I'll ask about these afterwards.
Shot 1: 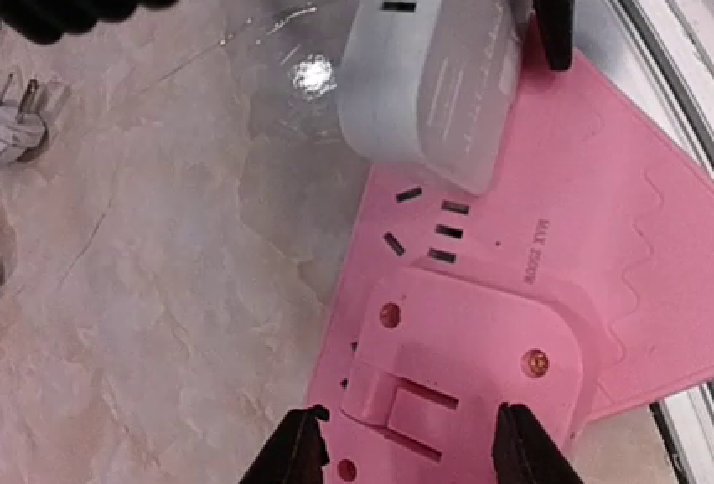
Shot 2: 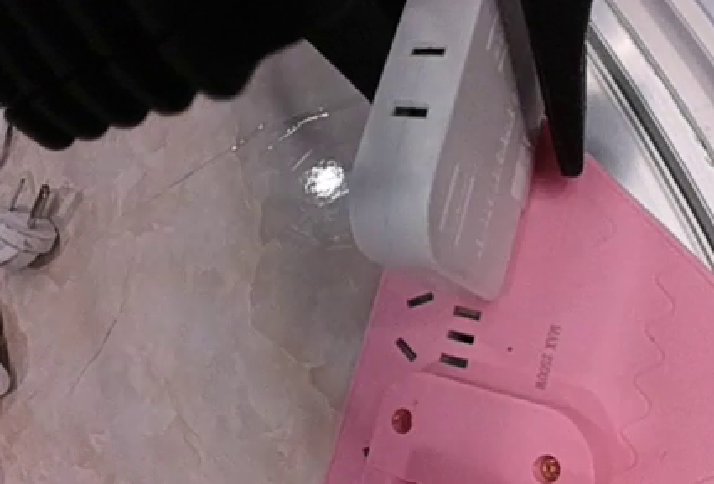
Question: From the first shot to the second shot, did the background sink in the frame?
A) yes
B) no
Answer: A) yes

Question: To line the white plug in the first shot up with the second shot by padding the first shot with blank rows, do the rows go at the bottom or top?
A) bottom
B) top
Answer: B) top

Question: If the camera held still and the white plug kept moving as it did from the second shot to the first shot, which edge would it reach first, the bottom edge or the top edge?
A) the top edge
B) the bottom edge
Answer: A) the top edge

